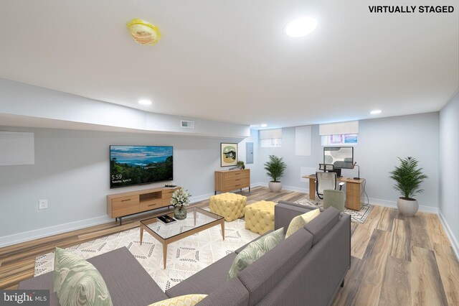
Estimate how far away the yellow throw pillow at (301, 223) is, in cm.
189.7
